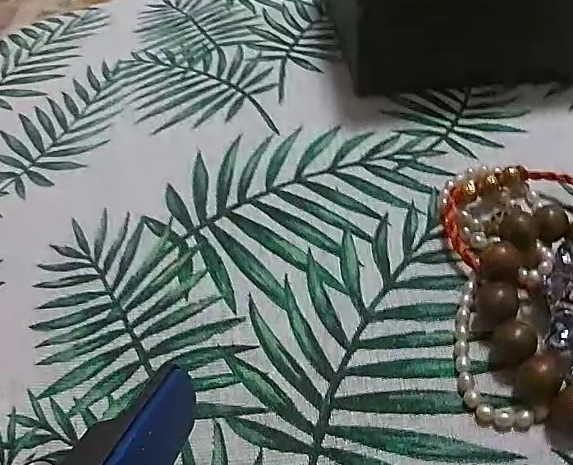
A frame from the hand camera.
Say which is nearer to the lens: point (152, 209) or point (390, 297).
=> Going with point (390, 297).
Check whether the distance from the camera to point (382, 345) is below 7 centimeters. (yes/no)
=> no
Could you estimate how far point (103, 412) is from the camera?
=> 14.7 centimeters or so.
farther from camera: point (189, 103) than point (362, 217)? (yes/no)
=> yes
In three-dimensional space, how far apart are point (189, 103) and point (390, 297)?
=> Close to 14.4 centimeters.
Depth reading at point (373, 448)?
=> Roughly 13.2 centimeters from the viewpoint.
